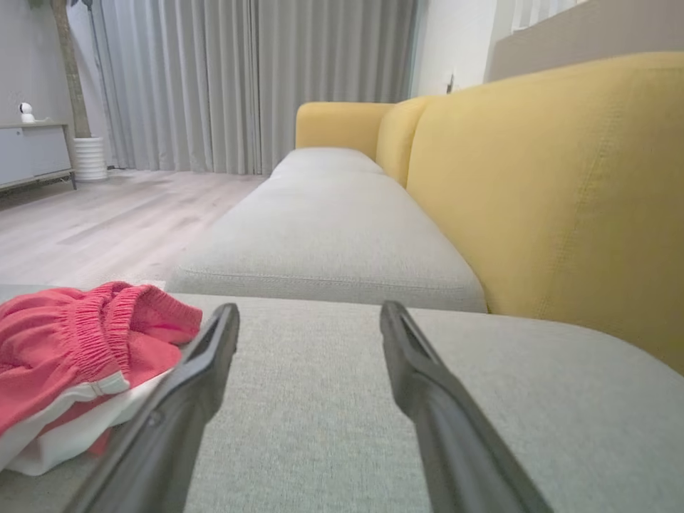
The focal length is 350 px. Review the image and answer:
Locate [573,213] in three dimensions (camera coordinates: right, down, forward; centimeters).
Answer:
(31.0, -5.7, 50.6)

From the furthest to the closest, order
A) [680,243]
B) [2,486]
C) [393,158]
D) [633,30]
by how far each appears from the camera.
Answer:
[393,158] → [633,30] → [680,243] → [2,486]

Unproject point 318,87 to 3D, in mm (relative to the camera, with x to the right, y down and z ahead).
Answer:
(-226, -1584, 3412)

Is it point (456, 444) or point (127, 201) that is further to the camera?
point (127, 201)

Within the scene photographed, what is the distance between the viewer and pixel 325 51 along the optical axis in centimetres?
331.6

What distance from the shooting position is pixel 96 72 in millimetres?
3191

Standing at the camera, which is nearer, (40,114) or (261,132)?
(40,114)

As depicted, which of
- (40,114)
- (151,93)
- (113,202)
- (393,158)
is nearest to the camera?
(393,158)

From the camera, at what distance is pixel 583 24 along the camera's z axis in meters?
1.01

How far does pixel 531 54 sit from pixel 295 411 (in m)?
1.48

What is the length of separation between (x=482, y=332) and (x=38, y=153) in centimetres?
295.6

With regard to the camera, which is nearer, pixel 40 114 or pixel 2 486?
pixel 2 486

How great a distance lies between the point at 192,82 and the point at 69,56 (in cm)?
101.3

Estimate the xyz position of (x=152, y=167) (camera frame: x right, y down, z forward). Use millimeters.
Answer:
(-2010, -949, 3612)

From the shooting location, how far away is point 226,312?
99mm

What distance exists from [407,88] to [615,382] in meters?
3.58

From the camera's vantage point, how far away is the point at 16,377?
162 mm

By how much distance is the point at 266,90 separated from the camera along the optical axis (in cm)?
340.1

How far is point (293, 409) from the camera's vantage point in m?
0.23

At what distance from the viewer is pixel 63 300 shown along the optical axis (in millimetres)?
213

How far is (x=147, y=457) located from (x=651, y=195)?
601mm

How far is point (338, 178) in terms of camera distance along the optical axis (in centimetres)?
127.3

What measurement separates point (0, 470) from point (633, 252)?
67.5 centimetres
